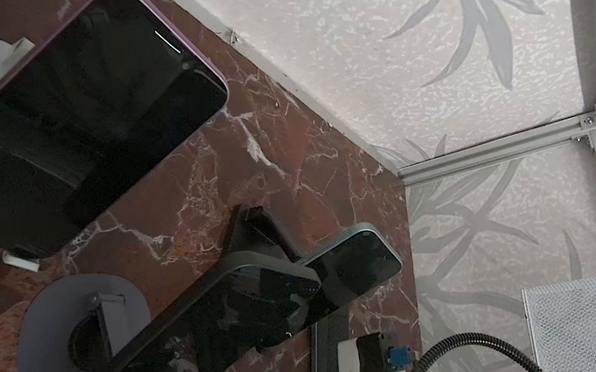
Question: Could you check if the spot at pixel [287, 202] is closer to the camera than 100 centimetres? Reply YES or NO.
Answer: YES

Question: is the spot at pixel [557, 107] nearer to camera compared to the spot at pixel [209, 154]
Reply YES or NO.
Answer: NO

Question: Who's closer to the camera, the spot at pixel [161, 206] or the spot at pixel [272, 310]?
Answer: The spot at pixel [272, 310] is nearer.

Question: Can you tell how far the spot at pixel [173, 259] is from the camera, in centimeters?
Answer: Roughly 36.5 centimetres from the viewpoint.

